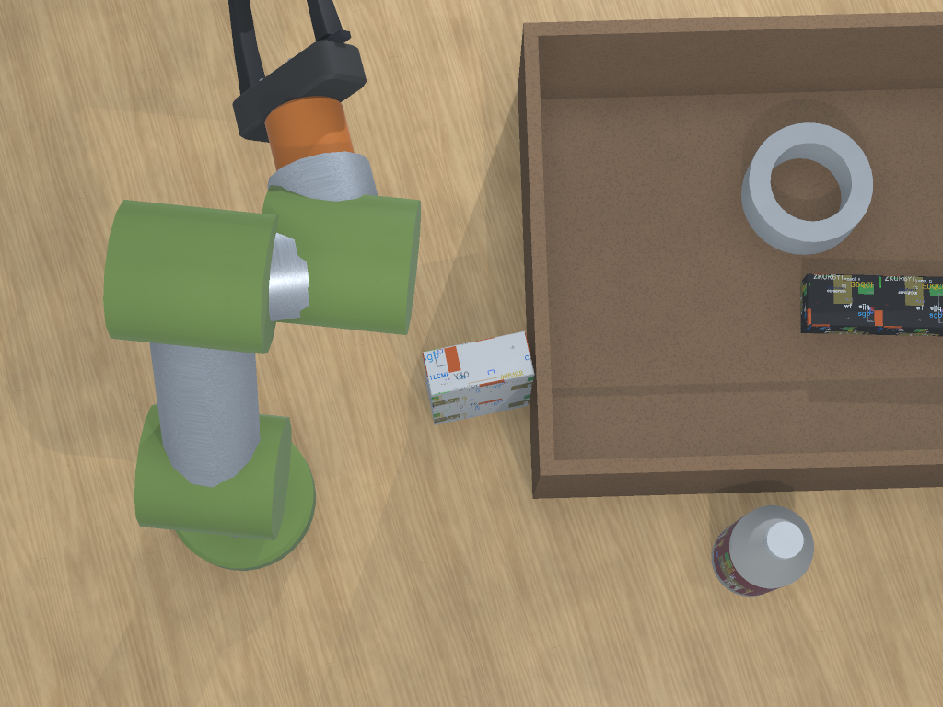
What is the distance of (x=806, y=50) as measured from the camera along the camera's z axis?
1.61m

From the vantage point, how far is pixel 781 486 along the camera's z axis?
1.61m

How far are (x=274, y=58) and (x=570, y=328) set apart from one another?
39.2 cm

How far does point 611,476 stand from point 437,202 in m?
0.35

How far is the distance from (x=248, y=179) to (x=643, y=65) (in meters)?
0.39

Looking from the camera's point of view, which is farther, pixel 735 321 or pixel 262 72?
pixel 735 321

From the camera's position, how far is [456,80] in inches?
67.93

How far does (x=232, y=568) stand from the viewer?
1604 millimetres

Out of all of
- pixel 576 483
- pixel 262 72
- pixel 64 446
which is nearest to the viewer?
pixel 262 72

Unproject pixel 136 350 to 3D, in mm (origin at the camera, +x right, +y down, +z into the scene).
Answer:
(-315, -3, 1672)

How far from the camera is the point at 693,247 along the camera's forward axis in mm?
1690

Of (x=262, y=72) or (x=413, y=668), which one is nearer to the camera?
(x=262, y=72)

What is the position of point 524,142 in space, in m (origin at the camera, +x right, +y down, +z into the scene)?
(0.048, -0.191, 1.605)

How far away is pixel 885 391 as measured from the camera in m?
1.66

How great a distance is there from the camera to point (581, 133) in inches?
67.41

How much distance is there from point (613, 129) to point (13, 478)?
2.155ft

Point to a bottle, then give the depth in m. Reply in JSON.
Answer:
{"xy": [762, 551], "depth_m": 1.474}

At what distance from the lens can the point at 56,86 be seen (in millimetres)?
1723
